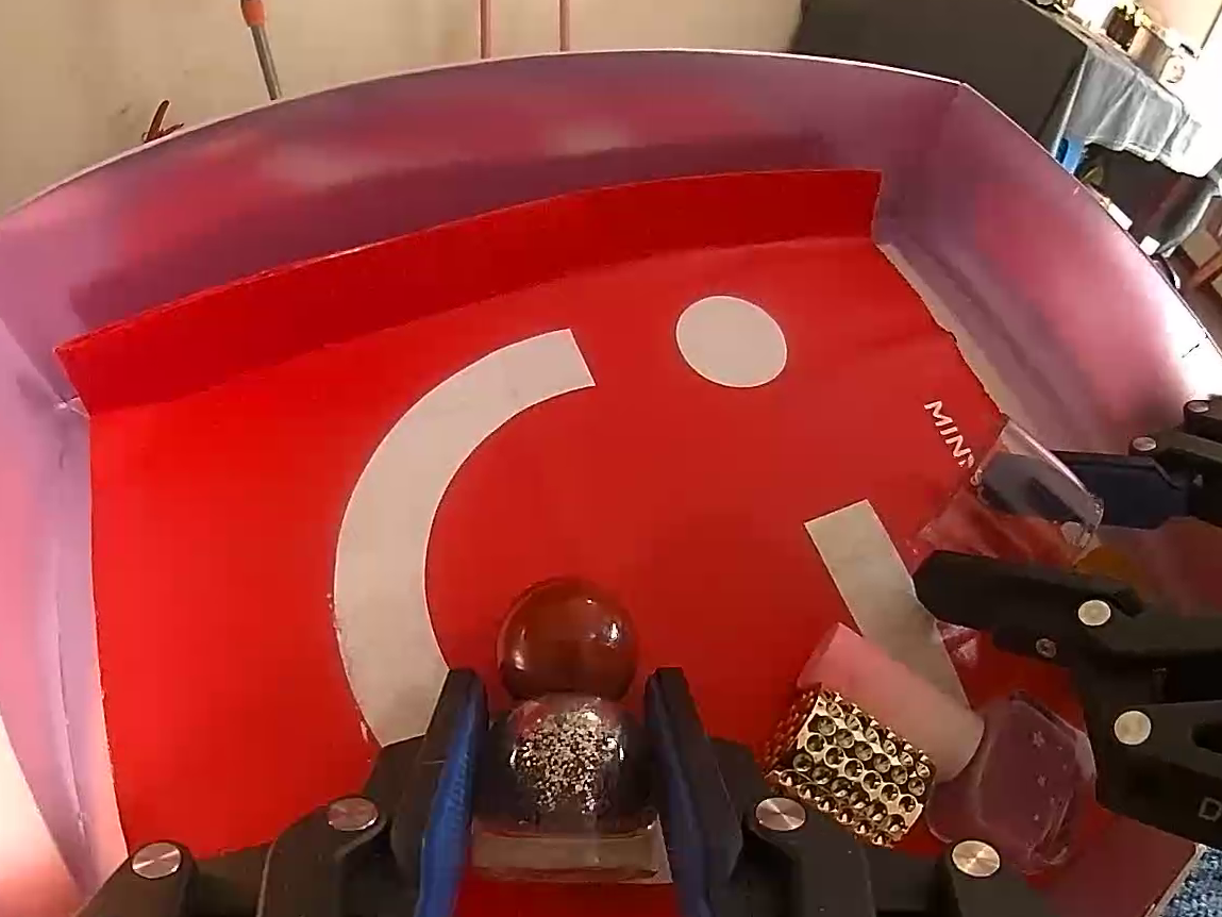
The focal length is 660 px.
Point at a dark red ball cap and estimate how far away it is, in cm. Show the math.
Location: (568, 642)
Edge pixels: (498, 638), (634, 640)
Span in pixels = √((634 − 498)² + (640 − 638)²) = 136 px
Actual span ≈ 2.5 cm
Depth = focal length × actual span ÷ span in pixels = 660 × 2.5 ÷ 136 = 12.1 cm
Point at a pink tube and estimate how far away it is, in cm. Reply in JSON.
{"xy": [898, 695], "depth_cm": 11.5}
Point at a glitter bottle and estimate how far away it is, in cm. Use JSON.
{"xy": [568, 759], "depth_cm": 9.9}
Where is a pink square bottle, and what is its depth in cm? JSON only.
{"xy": [1020, 769], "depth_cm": 10.5}
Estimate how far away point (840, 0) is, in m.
0.97
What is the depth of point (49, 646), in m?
0.12
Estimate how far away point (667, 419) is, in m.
0.16
